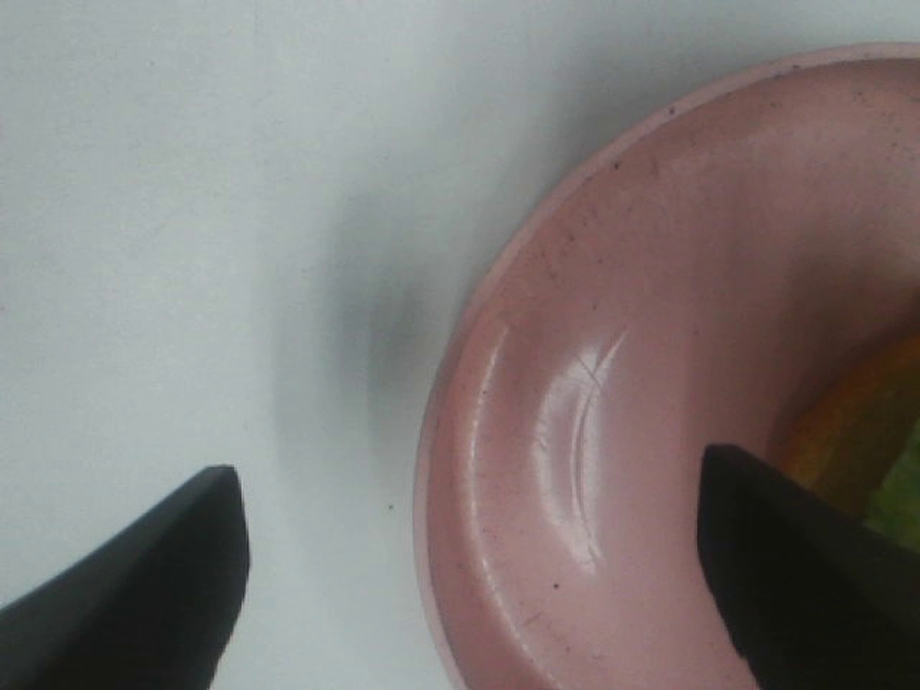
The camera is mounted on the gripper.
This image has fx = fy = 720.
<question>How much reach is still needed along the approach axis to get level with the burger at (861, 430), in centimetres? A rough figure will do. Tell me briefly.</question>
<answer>About 6 centimetres.</answer>
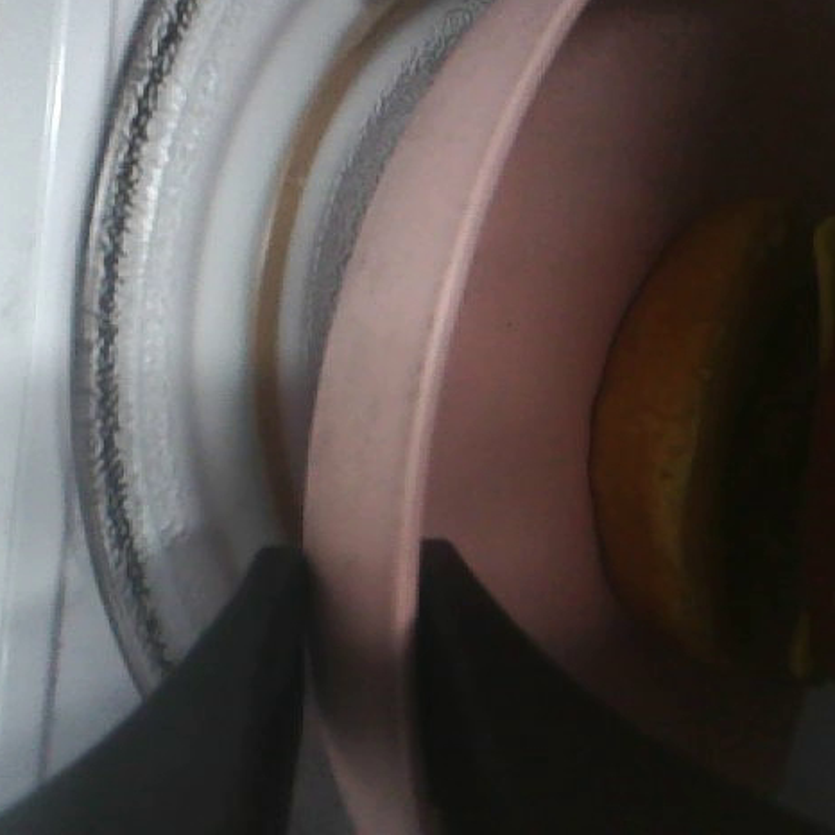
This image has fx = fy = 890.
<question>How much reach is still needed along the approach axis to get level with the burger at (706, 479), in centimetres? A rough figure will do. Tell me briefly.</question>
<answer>About 5 centimetres.</answer>
